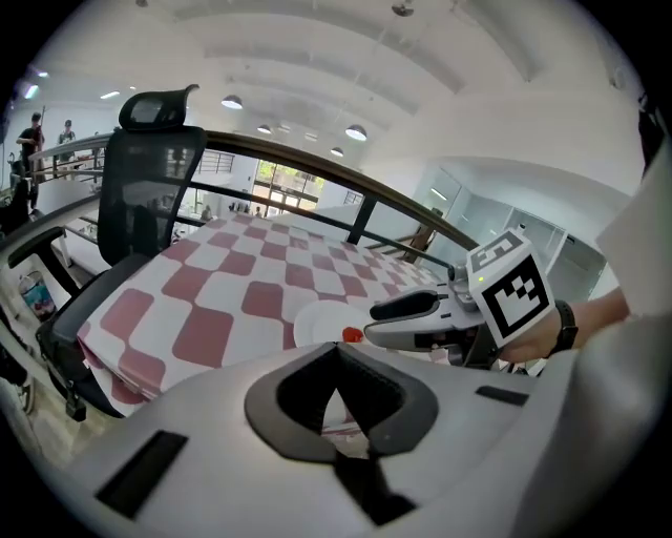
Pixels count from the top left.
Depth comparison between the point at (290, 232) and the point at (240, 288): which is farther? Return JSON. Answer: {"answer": "point at (290, 232)"}
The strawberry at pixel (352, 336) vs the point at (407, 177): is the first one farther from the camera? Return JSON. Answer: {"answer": false}
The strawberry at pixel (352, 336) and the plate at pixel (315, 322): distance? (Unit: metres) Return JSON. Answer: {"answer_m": 0.063}
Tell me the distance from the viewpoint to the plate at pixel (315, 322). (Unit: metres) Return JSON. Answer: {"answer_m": 0.245}
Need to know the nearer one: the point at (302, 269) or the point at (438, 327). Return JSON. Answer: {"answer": "point at (438, 327)"}
